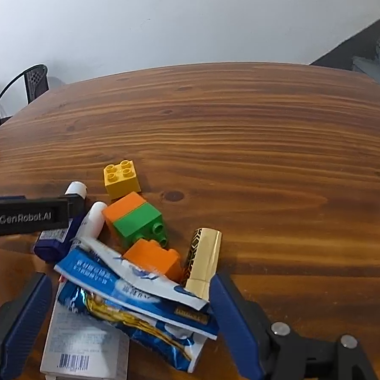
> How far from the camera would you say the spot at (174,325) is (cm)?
11.0 cm
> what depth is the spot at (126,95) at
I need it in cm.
50.6 cm
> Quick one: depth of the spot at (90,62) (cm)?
185.6 cm
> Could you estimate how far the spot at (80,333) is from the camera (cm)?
11.8 cm
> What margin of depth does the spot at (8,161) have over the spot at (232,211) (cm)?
14.1 cm
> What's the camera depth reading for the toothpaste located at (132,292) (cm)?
11.6 cm
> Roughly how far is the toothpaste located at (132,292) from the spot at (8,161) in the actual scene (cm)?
38.6 cm
